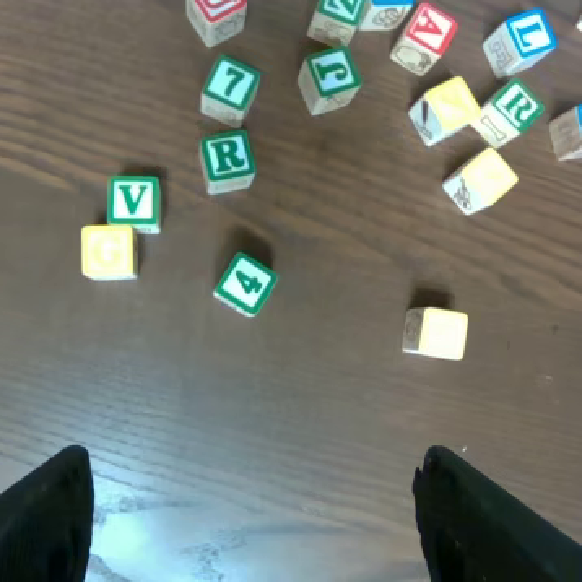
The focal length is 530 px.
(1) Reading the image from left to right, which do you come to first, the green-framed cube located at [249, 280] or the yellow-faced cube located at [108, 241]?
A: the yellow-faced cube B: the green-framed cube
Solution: A
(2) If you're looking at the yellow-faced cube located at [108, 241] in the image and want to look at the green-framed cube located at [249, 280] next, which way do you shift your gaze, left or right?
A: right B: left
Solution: A
